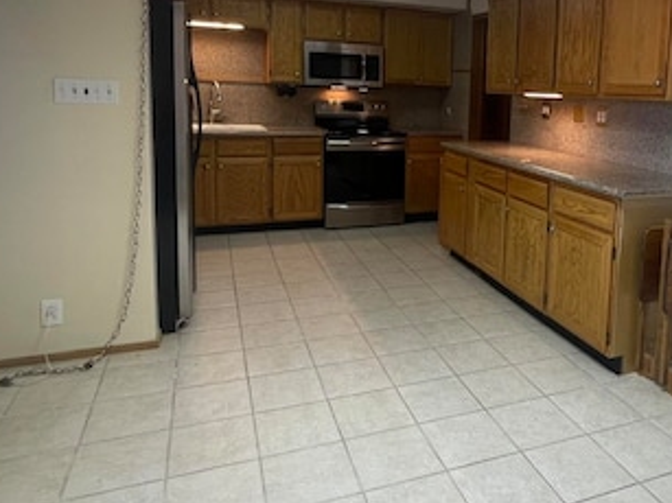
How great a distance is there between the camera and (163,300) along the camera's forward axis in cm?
337

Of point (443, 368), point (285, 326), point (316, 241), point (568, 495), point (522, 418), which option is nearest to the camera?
point (568, 495)

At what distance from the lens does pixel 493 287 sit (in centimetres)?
382

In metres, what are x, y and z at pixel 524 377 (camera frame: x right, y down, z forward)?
(0.91, 0.59, 2.70)

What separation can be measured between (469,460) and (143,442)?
122 centimetres

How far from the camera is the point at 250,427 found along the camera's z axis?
2510mm

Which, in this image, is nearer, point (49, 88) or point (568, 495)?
point (568, 495)

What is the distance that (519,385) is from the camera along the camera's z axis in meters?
2.63

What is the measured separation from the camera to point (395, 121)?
5854 millimetres

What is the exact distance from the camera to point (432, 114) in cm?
589

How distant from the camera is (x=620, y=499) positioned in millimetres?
1892

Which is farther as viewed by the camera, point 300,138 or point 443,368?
point 300,138

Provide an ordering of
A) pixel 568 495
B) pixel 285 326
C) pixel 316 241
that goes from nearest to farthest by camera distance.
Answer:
pixel 568 495 → pixel 285 326 → pixel 316 241

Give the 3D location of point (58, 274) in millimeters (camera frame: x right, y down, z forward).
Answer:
(-1275, 64, 3139)

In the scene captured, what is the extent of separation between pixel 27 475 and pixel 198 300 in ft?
5.24

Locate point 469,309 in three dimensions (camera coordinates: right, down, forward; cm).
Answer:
(85, 34, 350)

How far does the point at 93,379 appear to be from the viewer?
3023 mm

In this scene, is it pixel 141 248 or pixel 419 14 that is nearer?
pixel 141 248

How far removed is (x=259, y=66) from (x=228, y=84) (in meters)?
0.33

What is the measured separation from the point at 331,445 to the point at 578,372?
1.23m

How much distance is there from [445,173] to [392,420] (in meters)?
2.40

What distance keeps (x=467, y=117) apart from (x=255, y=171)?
2060 millimetres

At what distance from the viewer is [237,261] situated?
15.2ft
